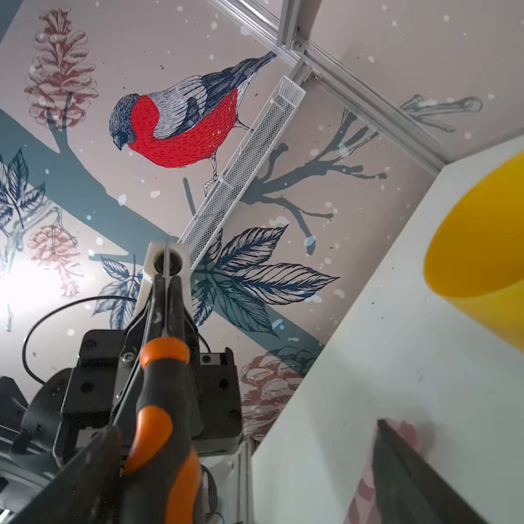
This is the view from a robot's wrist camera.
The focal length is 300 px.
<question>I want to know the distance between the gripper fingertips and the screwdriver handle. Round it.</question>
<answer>3 centimeters</answer>
